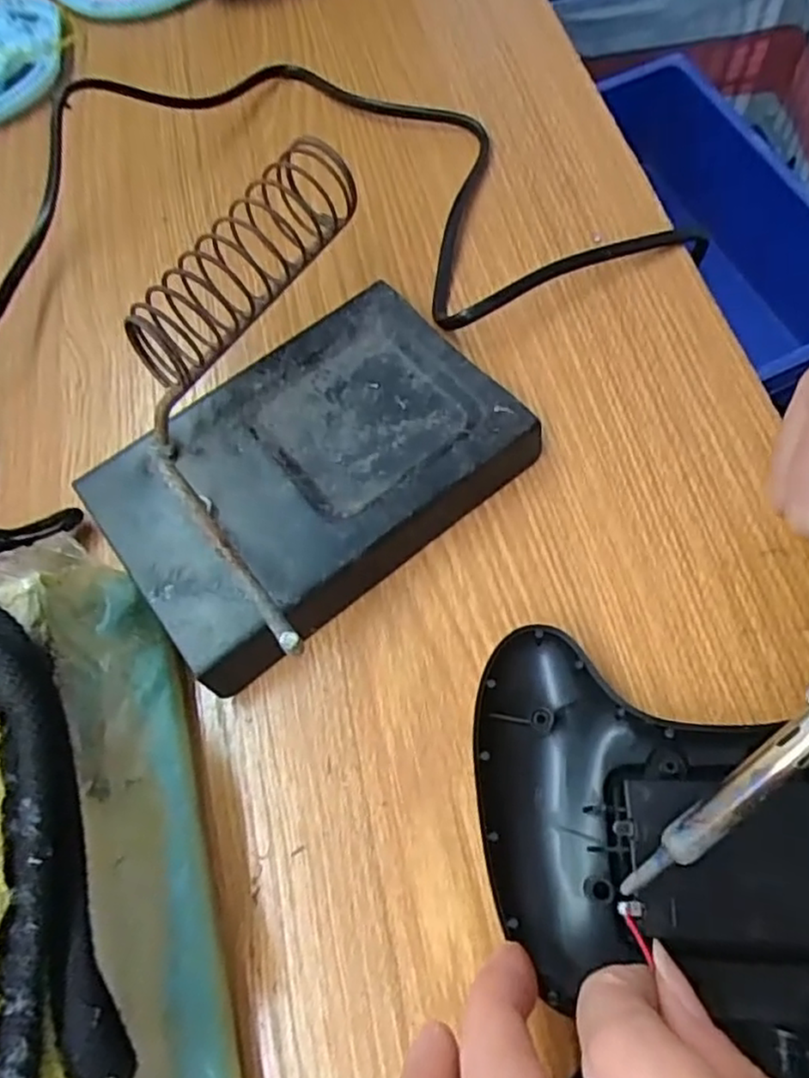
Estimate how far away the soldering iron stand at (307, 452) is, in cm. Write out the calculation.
Edges: (107, 544), (412, 305)
Real size ≈ 12.4 cm
Size in the image = √((412 − 107)² + (544 − 305)²) = 387 px
Focal length ≈ 690 px
Depth = focal length × real size / size in the image = 690 × 12.4 / 387 = 22.1 cm
